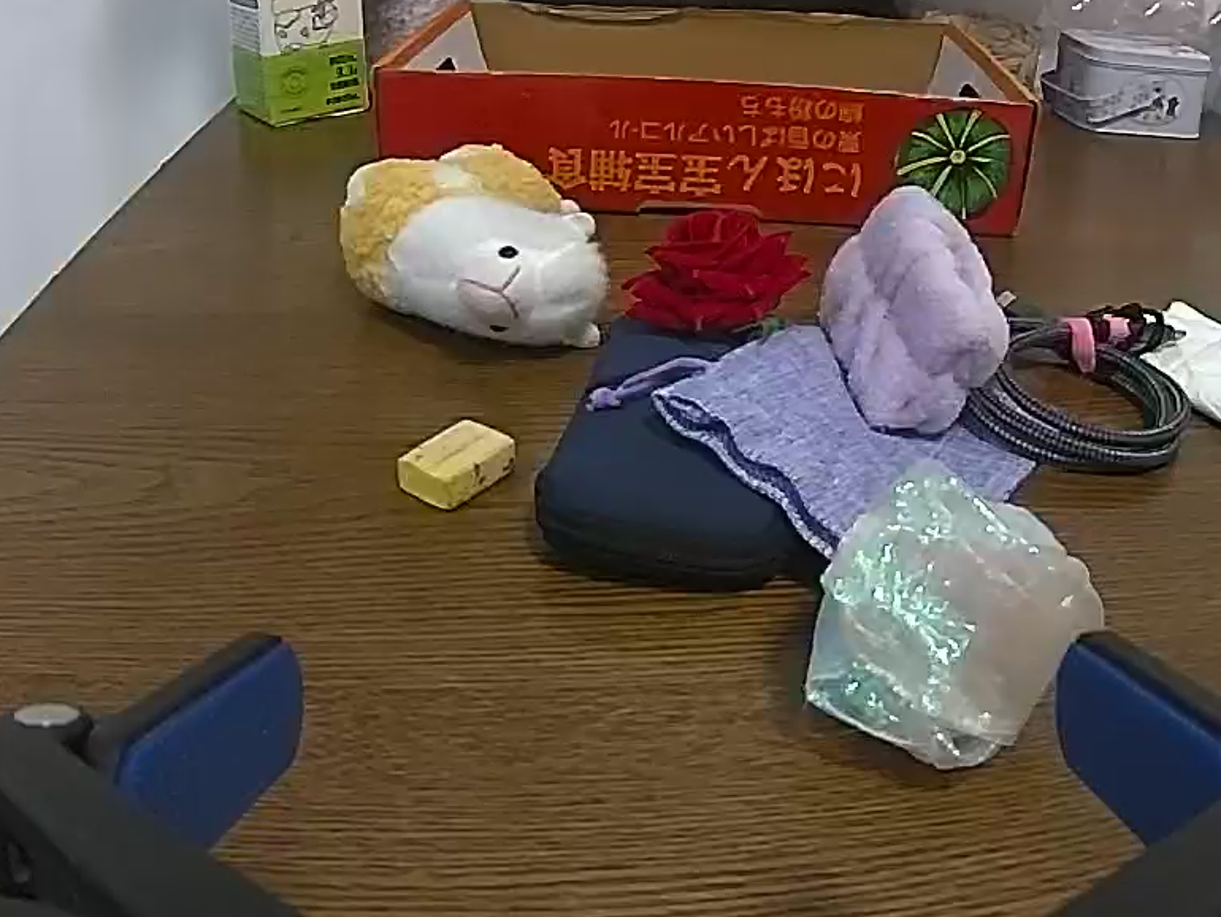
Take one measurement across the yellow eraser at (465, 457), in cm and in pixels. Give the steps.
True size ≈ 3.4 cm
Endpoints: (410, 493), (503, 434)
Apparent size = √((503 - 410)² + (493 - 434)²) = 110 px
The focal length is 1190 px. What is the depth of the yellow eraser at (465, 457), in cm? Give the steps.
Depth = focal length × true size / apparent size = 1190 × 3.4 / 110 = 36.8 cm
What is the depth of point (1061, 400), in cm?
42.2
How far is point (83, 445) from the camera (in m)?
0.37
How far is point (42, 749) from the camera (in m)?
0.08
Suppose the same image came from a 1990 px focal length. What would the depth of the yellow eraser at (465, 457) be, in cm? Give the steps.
Depth = focal length × true size / apparent size = 1990 × 3.4 / 110 = 61.5 cm
